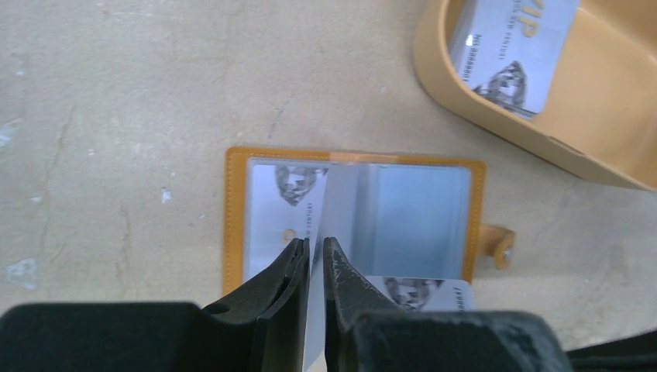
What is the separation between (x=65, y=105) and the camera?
17.1 centimetres

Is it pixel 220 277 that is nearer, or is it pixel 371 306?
pixel 371 306

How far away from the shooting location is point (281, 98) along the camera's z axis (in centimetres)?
18.9

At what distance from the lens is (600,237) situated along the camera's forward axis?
0.784 feet

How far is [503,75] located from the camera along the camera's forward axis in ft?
0.57

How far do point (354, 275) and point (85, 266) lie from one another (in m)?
0.17

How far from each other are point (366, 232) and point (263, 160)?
0.07 m

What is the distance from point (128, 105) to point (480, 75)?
18.7cm

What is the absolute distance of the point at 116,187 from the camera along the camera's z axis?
0.592 ft

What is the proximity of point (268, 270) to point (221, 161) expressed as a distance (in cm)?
10.5

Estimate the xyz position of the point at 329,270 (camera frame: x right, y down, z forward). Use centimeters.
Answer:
(-0.1, 2.5, 10.1)

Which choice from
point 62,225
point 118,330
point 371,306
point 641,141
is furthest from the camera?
point 641,141

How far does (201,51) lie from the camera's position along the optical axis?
0.586 ft

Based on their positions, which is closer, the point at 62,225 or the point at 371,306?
the point at 371,306

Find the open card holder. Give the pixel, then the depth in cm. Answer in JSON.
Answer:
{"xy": [235, 225], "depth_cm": 19.0}

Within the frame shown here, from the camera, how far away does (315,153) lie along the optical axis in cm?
19.4

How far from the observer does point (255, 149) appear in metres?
0.19

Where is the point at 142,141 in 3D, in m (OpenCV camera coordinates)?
(-0.104, -0.026, 0.180)
